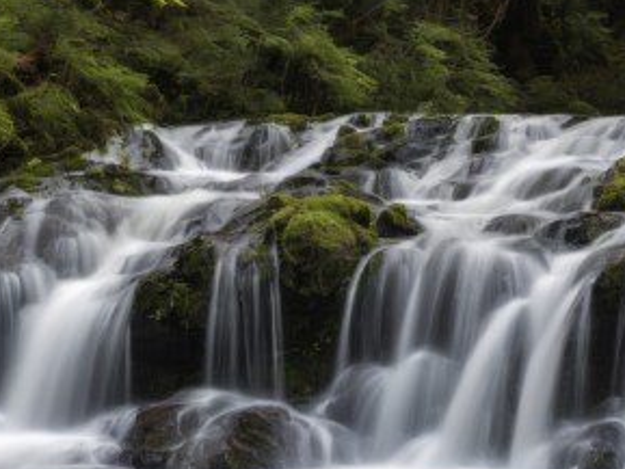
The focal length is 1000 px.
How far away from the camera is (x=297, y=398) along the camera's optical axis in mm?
8123

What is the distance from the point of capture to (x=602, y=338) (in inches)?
284

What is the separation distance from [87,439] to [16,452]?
51 centimetres

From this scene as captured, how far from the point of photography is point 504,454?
22.9 feet

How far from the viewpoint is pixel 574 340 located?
23.9ft

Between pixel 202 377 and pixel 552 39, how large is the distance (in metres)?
16.0

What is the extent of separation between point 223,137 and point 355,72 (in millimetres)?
3299

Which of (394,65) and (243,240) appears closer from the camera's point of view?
(243,240)

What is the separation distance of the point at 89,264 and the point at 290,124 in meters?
6.11

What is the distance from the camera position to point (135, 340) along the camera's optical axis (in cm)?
869

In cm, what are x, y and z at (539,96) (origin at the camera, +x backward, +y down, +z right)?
(-2037, -288, 472)

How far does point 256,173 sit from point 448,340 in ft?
21.6

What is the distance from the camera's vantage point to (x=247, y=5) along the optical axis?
58.4ft

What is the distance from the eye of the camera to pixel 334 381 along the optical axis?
26.5ft

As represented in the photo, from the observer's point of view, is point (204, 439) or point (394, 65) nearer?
point (204, 439)

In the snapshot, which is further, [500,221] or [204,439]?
[500,221]

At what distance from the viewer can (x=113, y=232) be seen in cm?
1100

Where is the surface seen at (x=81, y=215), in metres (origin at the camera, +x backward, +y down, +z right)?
(-11.03, -0.21, -2.47)

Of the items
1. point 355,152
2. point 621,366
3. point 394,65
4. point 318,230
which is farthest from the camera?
point 394,65

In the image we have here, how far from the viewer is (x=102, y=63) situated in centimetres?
1543

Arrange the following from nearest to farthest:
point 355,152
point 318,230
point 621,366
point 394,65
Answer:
point 621,366 → point 318,230 → point 355,152 → point 394,65

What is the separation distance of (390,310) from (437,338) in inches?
18.8

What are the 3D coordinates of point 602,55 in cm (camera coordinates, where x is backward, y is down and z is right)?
(-2142, -396, 638)
